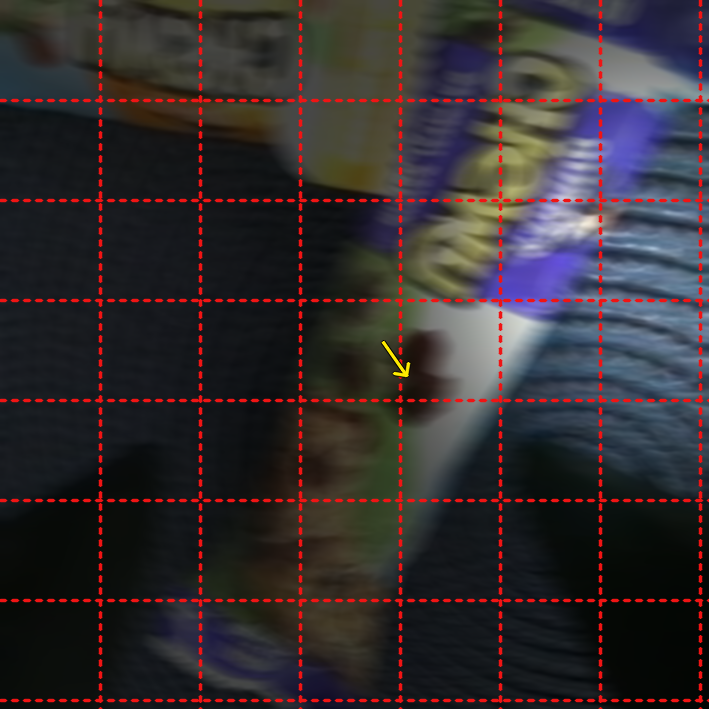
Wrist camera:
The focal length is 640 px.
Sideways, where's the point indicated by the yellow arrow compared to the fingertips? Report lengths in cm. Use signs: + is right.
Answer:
0.7
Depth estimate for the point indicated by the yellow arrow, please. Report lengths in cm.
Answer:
9.4
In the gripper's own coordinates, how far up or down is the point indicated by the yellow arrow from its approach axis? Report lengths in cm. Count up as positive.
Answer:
2.0
